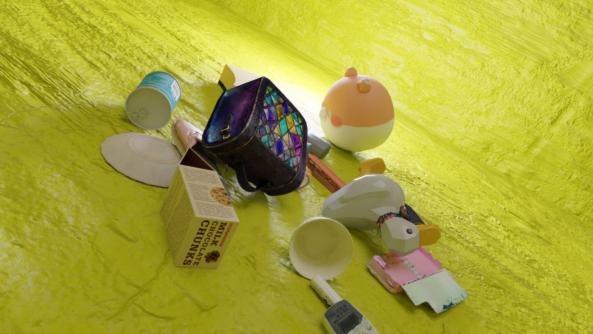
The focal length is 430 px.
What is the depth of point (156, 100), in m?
0.948
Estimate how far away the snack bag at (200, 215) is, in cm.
70.7
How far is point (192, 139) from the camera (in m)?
0.861
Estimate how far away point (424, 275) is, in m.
0.891
